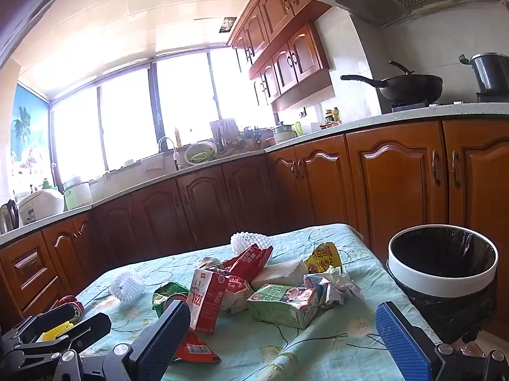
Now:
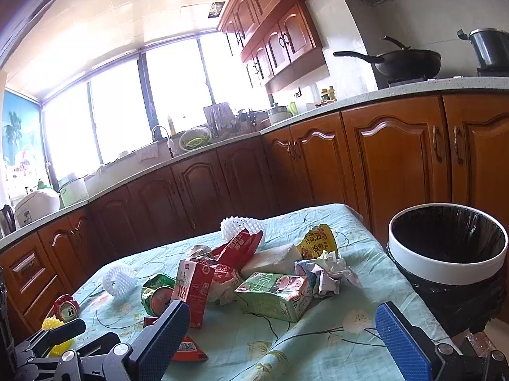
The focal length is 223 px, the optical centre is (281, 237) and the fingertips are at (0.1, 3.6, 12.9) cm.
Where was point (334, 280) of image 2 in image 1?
[339, 291]
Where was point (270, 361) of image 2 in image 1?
[282, 362]
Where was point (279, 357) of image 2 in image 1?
[291, 358]
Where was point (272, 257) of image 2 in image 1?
[282, 270]
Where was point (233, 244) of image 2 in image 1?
[245, 257]
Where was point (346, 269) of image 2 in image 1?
[350, 283]
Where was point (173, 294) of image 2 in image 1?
[187, 301]
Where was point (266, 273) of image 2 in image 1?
[276, 284]
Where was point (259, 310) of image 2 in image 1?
[269, 318]
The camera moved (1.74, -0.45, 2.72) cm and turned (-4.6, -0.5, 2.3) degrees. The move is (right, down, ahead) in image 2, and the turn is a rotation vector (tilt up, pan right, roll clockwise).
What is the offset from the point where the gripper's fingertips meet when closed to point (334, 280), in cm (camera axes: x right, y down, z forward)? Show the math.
In image 1: (339, 291)
Lens distortion: too large to triangulate
Depth by eye: about 22.8 cm
Right of the camera: about 5.6 cm
Down from the camera: about 4.5 cm
Offset = (right, down, depth) - fingertips = (5.6, 4.5, 22.8) - (0.1, 3.6, 12.9) = (5.5, 0.9, 9.9) cm
Would the fingertips close on that exact spot? no
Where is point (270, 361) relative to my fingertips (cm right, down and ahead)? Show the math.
In image 1: (282, 362)
Lens distortion: large, but it has little effect on this depth
With the camera's turn undone = (282, 362) rotated by (4.6, 0.5, -2.3) degrees = (288, 339)
Shift in y = 339 - 361 = -22 px
Pixels from centre = 339 - 237 = 102 px
Depth = (focal length * move down - pixels from centre * move ahead) / shift = (223 * (-0.45) - 102 * 2.72) / (-22) = (-100.35 - 277.44) / (-22) = -377.79 / (-22) = 17.2 cm
Right of the camera: about -1.0 cm
Down from the camera: about 10.8 cm
Offset = (right, down, depth) - fingertips = (-1.0, 10.8, 17.2) - (0.1, 3.6, 12.9) = (-1.1, 7.2, 4.3) cm
Would the fingertips close on that exact spot? no
